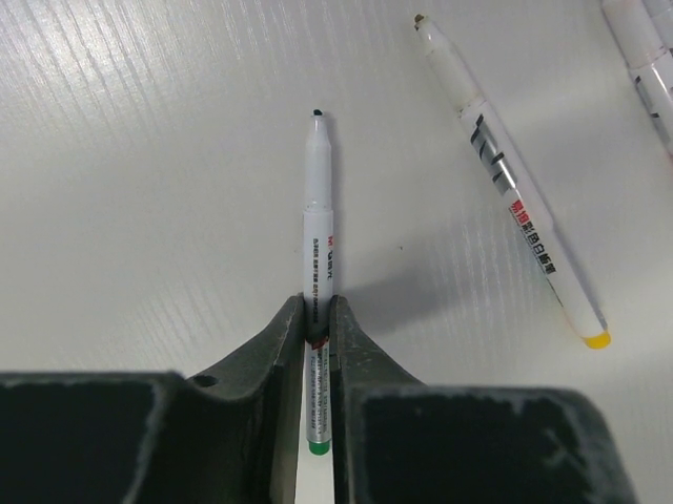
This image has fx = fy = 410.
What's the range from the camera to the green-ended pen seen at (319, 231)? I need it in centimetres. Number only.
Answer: 13.1
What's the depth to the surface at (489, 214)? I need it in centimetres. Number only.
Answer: 13.4
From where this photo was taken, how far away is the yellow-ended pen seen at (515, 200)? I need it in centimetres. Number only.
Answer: 13.0
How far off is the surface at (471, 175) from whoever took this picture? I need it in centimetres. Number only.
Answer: 12.9
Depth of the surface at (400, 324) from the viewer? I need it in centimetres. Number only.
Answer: 14.9
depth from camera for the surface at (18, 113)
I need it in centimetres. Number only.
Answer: 12.4
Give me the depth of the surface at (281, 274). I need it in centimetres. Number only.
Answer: 14.2
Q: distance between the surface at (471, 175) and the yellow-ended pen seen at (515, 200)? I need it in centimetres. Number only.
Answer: 1.6
